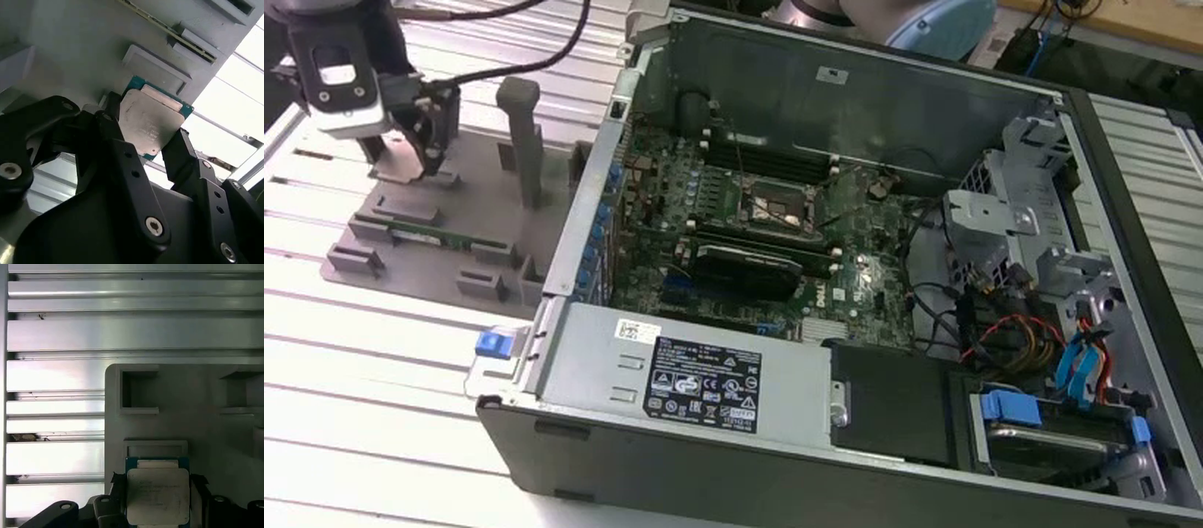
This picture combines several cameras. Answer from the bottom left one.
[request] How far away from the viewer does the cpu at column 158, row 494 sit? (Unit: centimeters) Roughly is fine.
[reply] The cpu at column 158, row 494 has a depth from the camera of 14 centimeters.
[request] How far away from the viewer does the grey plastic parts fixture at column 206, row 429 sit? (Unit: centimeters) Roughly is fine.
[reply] The grey plastic parts fixture at column 206, row 429 has a depth from the camera of 20 centimeters.
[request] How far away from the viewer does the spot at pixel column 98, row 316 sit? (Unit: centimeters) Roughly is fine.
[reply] The spot at pixel column 98, row 316 has a depth from the camera of 22 centimeters.
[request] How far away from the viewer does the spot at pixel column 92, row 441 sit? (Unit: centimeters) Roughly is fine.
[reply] The spot at pixel column 92, row 441 has a depth from the camera of 21 centimeters.
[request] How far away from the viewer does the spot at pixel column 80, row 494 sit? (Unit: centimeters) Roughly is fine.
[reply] The spot at pixel column 80, row 494 has a depth from the camera of 21 centimeters.
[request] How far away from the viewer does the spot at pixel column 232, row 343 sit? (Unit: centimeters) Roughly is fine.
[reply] The spot at pixel column 232, row 343 has a depth from the camera of 21 centimeters.
